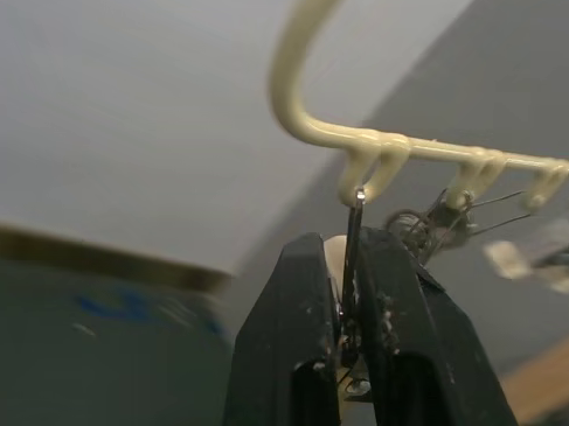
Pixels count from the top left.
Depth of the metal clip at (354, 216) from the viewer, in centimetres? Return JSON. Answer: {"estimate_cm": 9.2}
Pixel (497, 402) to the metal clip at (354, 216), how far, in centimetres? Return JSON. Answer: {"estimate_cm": 4.4}
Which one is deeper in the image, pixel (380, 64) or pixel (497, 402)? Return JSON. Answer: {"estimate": "pixel (380, 64)"}
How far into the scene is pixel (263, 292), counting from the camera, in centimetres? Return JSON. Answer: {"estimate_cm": 7.8}
